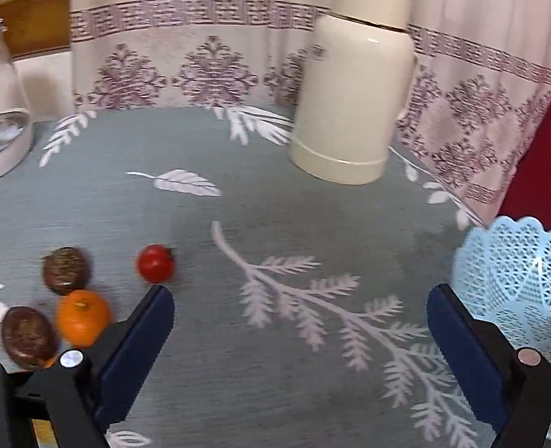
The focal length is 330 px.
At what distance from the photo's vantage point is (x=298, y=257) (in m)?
0.278

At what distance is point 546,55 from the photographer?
62.3 cm

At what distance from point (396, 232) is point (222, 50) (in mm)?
396

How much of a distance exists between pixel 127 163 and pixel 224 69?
0.257 m

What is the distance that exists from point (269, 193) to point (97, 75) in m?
0.352

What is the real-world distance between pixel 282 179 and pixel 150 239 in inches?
6.43

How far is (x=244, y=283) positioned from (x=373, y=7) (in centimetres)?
28.7

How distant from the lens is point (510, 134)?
2.432 ft

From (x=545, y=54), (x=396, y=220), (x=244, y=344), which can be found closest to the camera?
(x=244, y=344)

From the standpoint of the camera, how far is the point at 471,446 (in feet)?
0.500

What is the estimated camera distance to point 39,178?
31.9 cm

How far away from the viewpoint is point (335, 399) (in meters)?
0.185

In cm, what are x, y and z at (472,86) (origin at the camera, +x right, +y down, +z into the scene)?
(44.5, -30.6, 61.4)

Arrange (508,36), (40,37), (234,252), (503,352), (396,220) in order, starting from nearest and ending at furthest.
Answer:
1. (503,352)
2. (234,252)
3. (396,220)
4. (40,37)
5. (508,36)

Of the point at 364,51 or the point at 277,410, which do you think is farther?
the point at 364,51

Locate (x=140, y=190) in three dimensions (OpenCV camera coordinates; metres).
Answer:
(-0.139, -0.032, 0.322)

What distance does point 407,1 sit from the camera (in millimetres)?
277

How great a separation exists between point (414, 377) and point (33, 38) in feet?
2.316

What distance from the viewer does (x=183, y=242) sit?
0.908 ft

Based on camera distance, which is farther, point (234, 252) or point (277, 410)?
point (234, 252)

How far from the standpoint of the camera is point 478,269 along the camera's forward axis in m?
0.245

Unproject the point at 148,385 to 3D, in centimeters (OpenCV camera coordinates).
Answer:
(-7.9, 10.1, 17.9)
